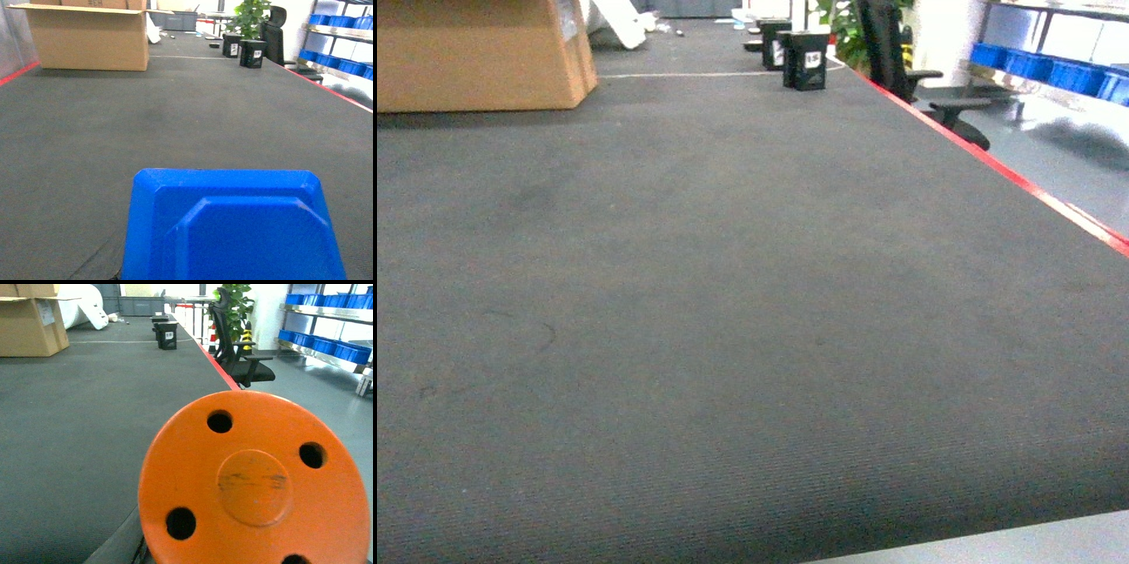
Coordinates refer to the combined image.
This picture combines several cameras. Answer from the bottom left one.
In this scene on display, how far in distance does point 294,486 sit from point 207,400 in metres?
0.040

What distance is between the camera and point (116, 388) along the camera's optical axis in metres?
0.787

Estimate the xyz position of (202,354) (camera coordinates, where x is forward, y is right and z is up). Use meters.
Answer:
(1.202, 0.058, 0.385)

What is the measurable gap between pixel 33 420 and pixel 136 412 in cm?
25.6

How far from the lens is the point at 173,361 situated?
1084 mm

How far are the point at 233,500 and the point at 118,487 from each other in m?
0.352

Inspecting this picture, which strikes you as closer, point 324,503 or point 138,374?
point 324,503

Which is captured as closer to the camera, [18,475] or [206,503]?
[206,503]

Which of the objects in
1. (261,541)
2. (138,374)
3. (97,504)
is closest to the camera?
(261,541)

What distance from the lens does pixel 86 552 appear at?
305mm

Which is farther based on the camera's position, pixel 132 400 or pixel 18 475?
pixel 132 400

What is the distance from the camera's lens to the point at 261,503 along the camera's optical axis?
7.5 cm

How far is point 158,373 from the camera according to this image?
36.70 inches

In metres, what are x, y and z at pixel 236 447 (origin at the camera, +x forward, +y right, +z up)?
(0.078, 0.015, -0.006)

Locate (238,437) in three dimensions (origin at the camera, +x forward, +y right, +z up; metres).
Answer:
(0.080, 0.016, -0.003)

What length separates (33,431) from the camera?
1.759 ft

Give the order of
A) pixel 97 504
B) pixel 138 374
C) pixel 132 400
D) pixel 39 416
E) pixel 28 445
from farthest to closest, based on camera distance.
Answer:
pixel 138 374 > pixel 132 400 > pixel 39 416 > pixel 28 445 > pixel 97 504

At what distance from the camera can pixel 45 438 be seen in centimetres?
51.2

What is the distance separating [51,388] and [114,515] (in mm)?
619

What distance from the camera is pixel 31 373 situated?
908 mm

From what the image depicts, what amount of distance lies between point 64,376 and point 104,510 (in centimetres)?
70.9

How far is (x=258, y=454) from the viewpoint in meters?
0.076

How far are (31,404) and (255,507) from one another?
76.1 centimetres
